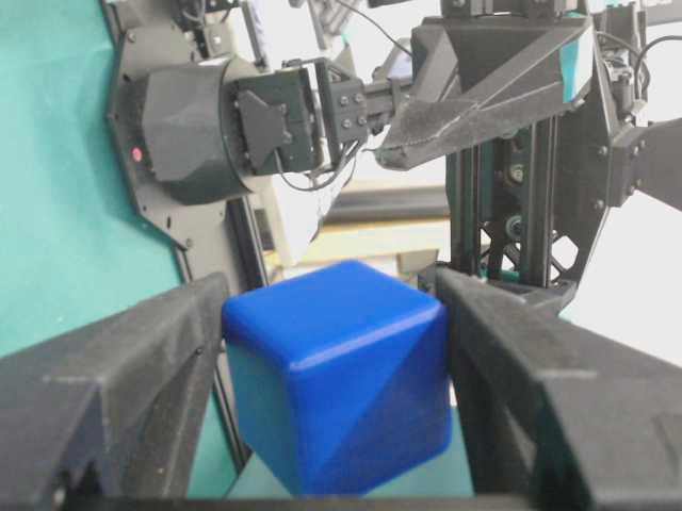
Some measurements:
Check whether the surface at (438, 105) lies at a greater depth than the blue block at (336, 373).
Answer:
Yes
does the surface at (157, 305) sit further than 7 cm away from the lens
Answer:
Yes
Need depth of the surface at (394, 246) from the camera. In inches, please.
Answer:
81.2 in
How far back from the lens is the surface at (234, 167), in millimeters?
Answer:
569 mm
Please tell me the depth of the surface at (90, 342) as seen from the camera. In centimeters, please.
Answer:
10.5 cm
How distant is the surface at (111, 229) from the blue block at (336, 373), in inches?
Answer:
17.8 in
